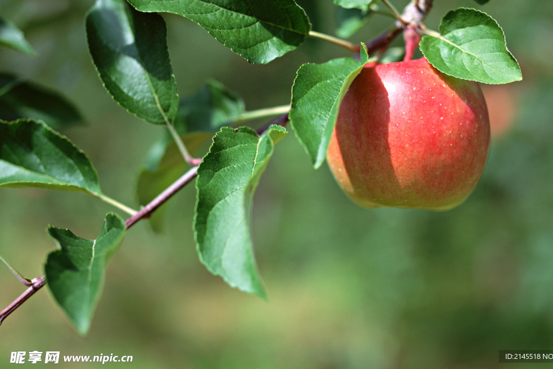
To grasp the apple at pixel x=409, y=137, what opening width is needed?
about 7.6 centimetres
The leaf stem at pixel x=263, y=113: how long?
about 3.1 centimetres
So how far away from us is the apple at pixel x=409, y=137 in this picture?
about 28.6 centimetres
